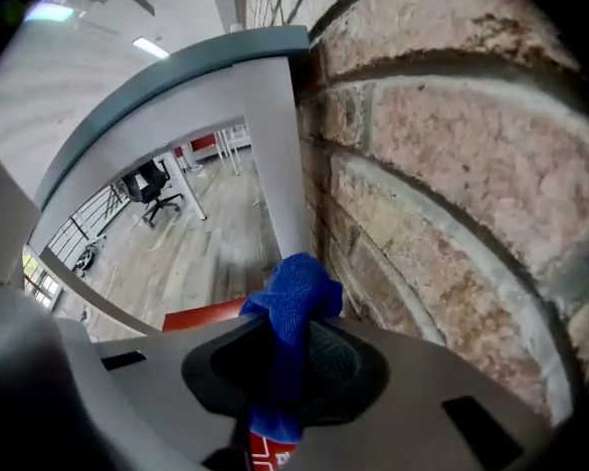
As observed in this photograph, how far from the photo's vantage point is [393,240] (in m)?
0.093

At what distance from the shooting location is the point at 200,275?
34.79 inches

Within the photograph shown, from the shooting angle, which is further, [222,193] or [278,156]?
[222,193]

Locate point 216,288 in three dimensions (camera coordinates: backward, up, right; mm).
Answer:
(-797, -312, -453)

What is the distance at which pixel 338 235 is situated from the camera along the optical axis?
0.190 meters

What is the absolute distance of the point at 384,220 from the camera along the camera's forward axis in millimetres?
98

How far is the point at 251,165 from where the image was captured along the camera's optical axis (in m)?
2.551

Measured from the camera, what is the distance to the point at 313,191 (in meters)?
0.244

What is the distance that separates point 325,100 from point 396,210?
0.400ft

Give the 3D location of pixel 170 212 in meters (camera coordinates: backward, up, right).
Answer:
(-1.747, 0.331, -1.734)

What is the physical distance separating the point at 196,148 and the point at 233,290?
15.458ft

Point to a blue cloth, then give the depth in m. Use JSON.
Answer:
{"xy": [291, 298], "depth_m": 0.092}

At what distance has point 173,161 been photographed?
38.02 inches

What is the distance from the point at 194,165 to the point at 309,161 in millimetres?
4681

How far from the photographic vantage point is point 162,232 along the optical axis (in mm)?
1398

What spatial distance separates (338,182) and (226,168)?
126.71 inches

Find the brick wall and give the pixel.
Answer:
(445, 180)

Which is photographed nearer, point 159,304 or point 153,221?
point 159,304

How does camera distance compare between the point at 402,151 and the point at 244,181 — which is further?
the point at 244,181
